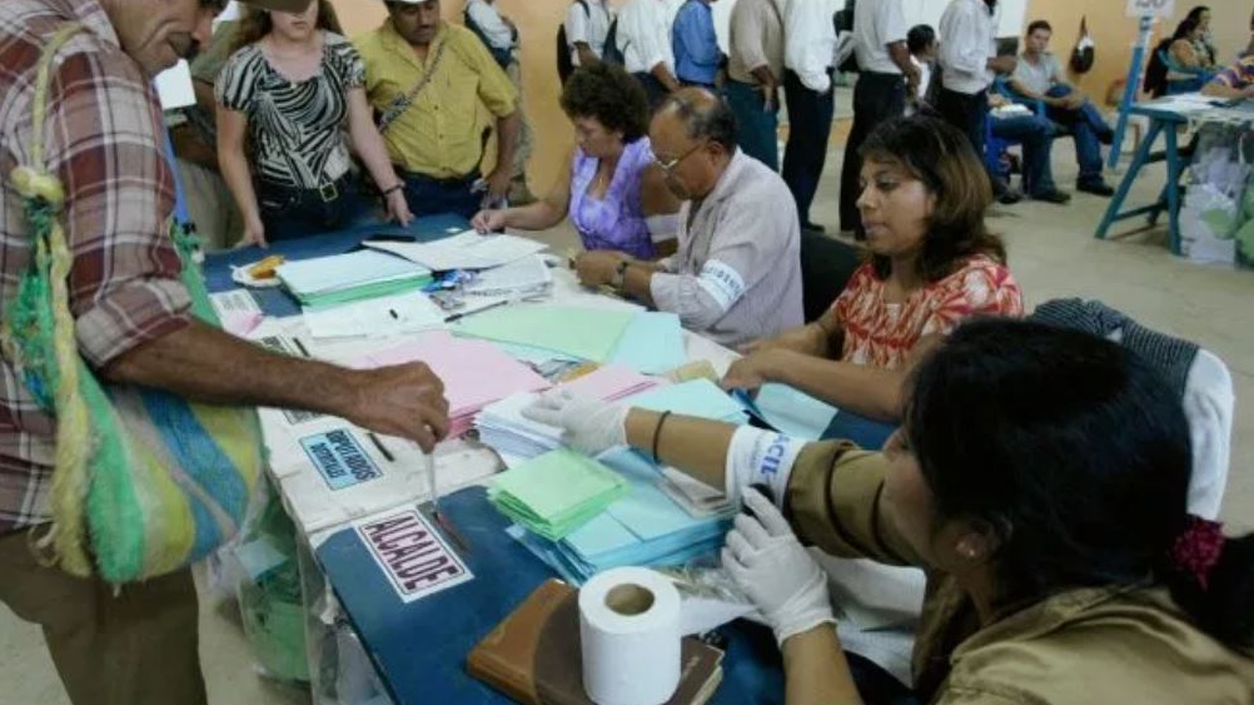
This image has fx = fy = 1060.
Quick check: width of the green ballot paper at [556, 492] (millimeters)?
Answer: 121
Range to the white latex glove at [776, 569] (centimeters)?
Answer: 129
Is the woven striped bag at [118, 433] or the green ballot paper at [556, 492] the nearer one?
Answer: woven striped bag
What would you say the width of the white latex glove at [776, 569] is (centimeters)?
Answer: 9
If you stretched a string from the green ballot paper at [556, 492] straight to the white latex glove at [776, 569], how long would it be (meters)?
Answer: 0.33
